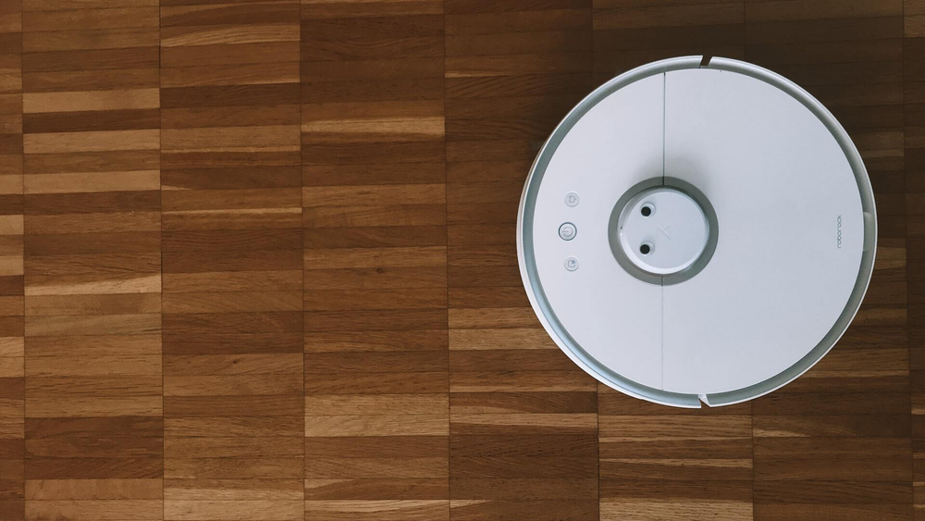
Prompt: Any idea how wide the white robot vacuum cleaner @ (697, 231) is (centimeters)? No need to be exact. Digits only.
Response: 35

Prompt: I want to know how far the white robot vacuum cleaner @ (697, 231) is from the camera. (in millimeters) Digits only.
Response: 663

